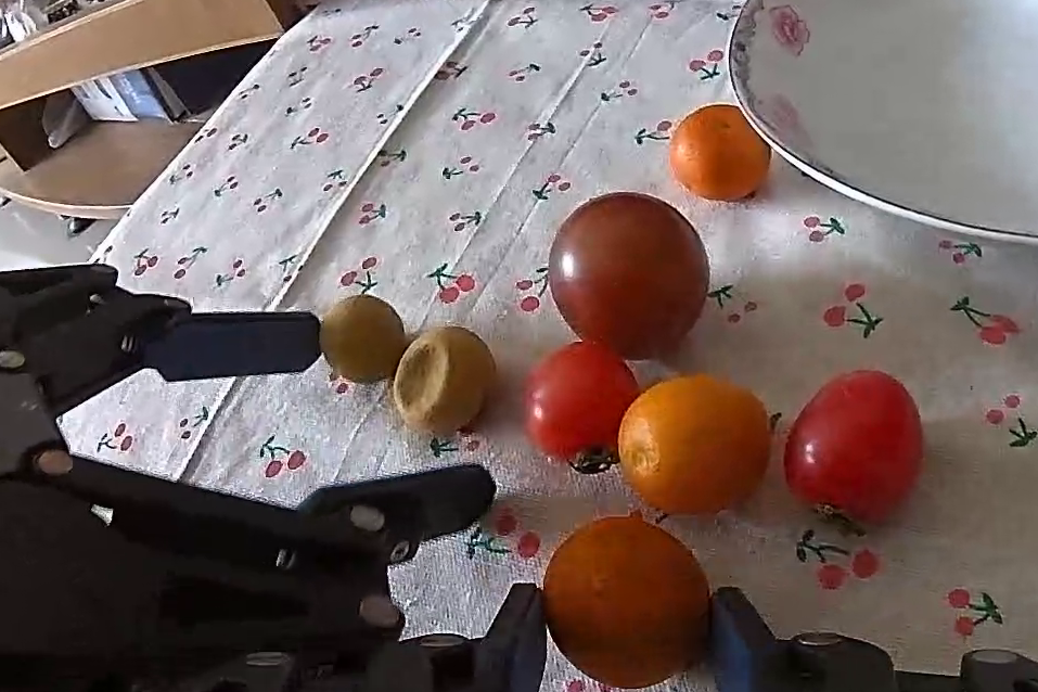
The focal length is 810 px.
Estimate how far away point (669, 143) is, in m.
0.26
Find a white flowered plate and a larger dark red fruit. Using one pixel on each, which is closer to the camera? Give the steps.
White flowered plate: at (974, 74), depth ≈ 23.8 cm
Larger dark red fruit: at (625, 260), depth ≈ 19.0 cm
Depths: 19.0 < 23.8
Answer: larger dark red fruit
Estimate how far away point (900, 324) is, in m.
0.20
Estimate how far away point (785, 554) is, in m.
0.18
